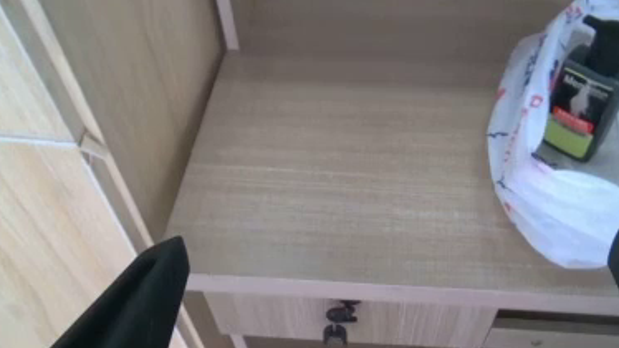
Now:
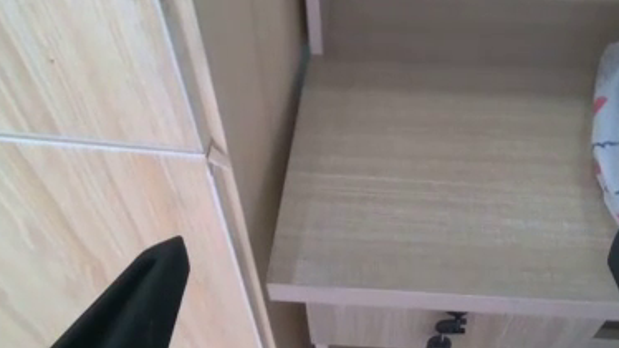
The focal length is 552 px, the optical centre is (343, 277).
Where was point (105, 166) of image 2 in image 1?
out of view
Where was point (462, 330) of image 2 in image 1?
[354, 318]
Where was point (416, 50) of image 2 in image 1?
[332, 45]
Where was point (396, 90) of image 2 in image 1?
[307, 84]
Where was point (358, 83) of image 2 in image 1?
[270, 78]
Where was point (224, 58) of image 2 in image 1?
[91, 49]
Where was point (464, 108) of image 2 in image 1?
[371, 101]
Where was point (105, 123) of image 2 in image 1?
out of view
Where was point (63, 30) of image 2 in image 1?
out of view
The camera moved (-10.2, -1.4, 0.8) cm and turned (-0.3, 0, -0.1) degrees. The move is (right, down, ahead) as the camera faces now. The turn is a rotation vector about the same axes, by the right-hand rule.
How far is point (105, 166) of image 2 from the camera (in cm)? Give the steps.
In image 1: out of view, so can't triangulate
Depth by eye ≈ 43.6 cm
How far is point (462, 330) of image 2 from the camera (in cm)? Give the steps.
In image 1: (354, 318)
Lens distortion: small
Without the rotation = (354, 318) rotated by (0.3, 0, 0.1) degrees = (354, 315)
Shift in x = 354 − 462 = -108 px
Pixels from centre = 354 − 343 = 11 px
Depth = (focal length × move right − pixels from centre × move ahead) / shift = (552 × (-10.2) − 11 × 0.8) / (-108) = (-5630.4 − 8.8) / (-108) = -5639.2 / (-108) = 52.2 cm
